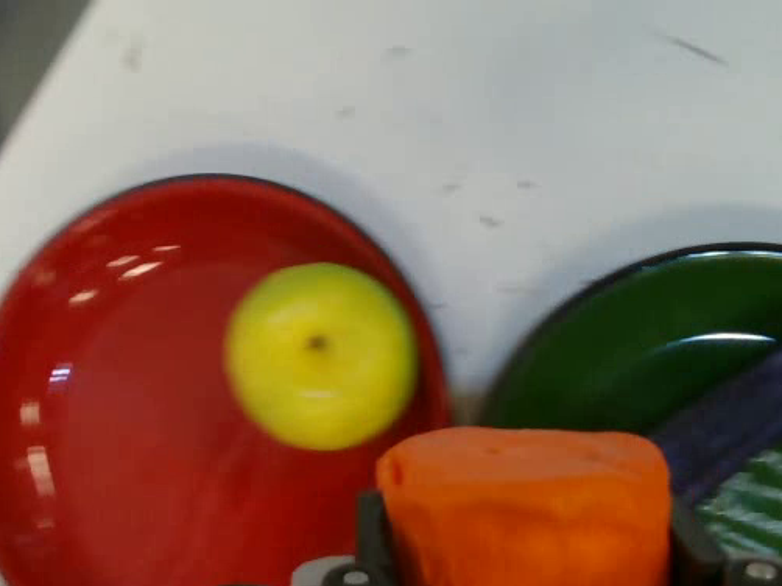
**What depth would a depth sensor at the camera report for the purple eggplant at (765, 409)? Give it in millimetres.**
Approximately 371 mm.

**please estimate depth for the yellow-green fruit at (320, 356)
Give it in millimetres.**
Approximately 402 mm.

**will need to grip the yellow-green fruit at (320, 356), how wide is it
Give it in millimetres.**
Approximately 85 mm.

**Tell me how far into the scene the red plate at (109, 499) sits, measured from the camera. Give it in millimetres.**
Approximately 472 mm.

